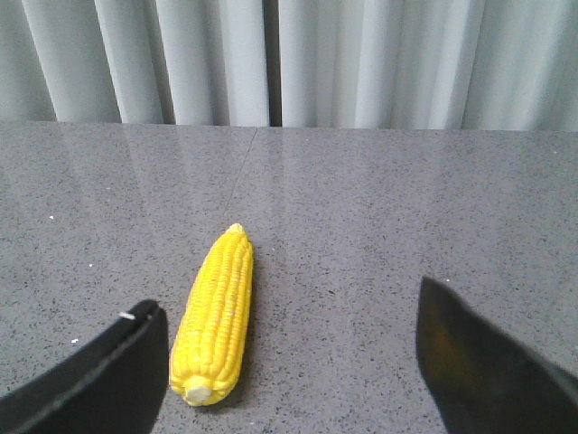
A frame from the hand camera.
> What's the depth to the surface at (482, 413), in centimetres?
About 8 cm.
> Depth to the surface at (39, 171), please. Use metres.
It's about 0.60 m away.
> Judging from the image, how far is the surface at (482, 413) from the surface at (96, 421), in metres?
Roughly 0.07 m.
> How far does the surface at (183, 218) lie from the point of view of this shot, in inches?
The surface at (183, 218) sits about 20 in away.
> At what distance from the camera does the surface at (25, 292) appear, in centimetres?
It's 40 cm away.
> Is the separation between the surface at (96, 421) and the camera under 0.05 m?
no
